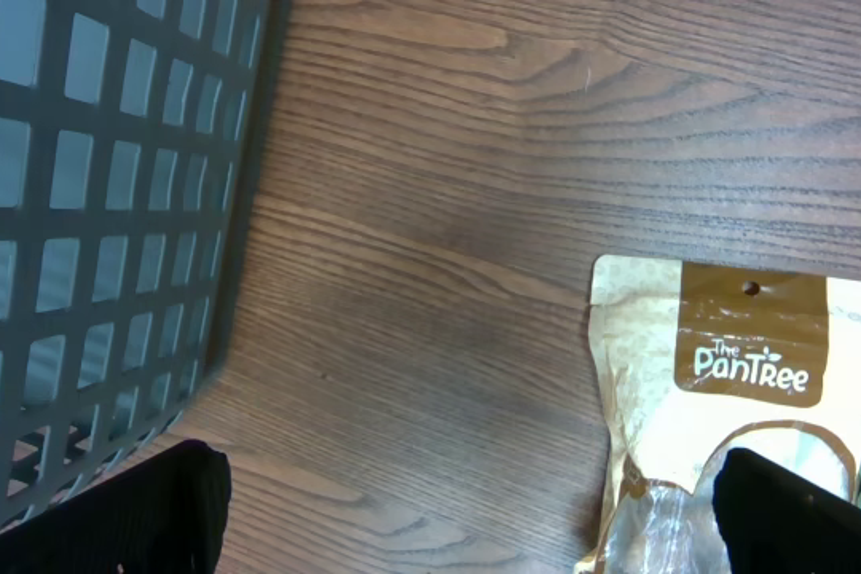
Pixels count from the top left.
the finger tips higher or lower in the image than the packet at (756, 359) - lower
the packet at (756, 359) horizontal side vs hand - right
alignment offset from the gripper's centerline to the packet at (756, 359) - right by 5.5 inches / down by 2.6 inches
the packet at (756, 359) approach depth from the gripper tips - 5.4 inches
